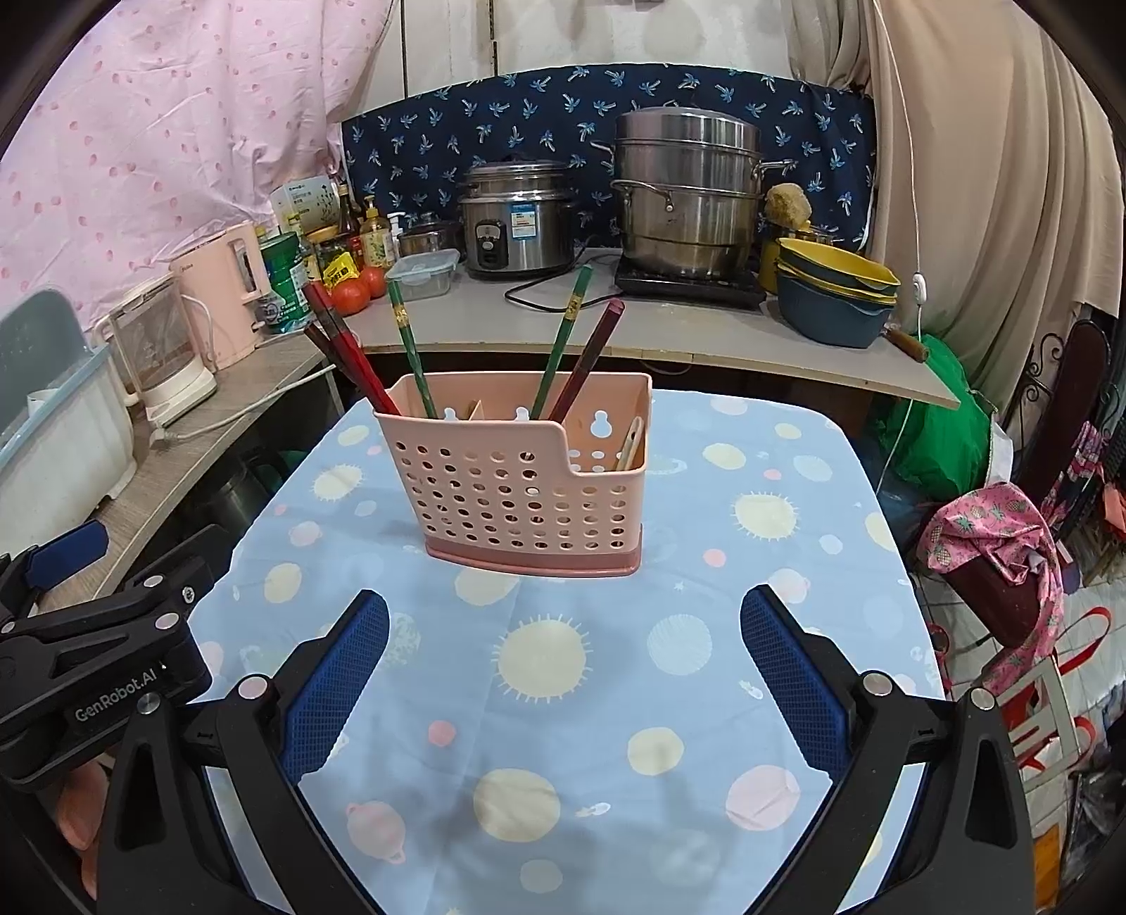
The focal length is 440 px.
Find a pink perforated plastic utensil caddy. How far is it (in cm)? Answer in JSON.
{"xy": [514, 493], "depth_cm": 29.5}
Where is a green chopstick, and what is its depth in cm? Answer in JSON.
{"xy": [572, 312], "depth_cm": 27.4}
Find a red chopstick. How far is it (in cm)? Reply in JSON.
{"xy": [616, 306], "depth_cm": 20.7}
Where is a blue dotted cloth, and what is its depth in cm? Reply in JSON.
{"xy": [545, 745], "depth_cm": 23.9}
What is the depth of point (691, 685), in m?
0.26
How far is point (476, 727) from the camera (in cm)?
25.0
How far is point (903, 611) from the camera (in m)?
0.28
